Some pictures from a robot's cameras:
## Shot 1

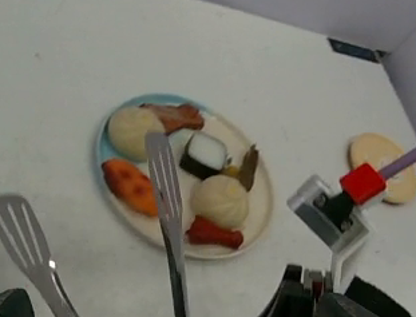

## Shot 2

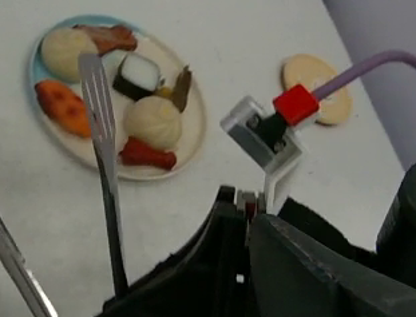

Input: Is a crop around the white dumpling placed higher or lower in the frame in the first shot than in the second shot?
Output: Lower.
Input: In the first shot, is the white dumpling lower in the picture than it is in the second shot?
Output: Yes.
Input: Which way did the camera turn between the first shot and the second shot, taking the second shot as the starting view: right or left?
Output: Left.
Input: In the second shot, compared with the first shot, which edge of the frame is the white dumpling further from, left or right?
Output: Right.
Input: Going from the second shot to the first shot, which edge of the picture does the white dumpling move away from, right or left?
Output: Left.
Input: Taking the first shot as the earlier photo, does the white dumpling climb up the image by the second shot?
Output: Yes.
